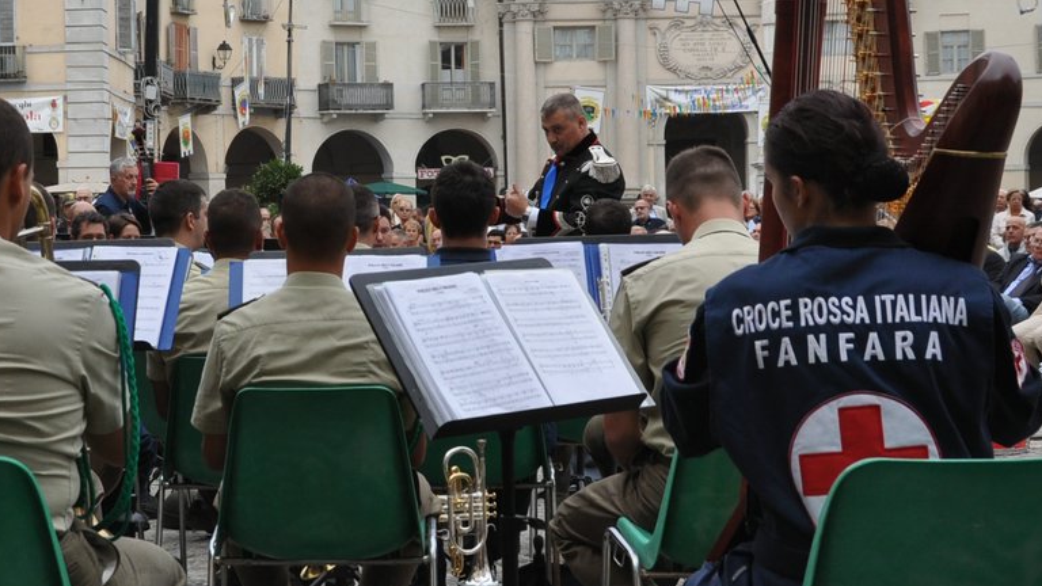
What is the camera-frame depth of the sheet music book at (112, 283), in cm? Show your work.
Edge pixels: (55, 262), (132, 338)
Actual size across the line of sight ≈ 37.6 cm
Size in pixels = √((132 − 55)² + (338 − 262)²) = 108 px
Focal length ≈ 1800 px
Distance from the camera = focal length × actual size ÷ size in pixels = 1800 × 37.6 ÷ 108 = 626.7 cm
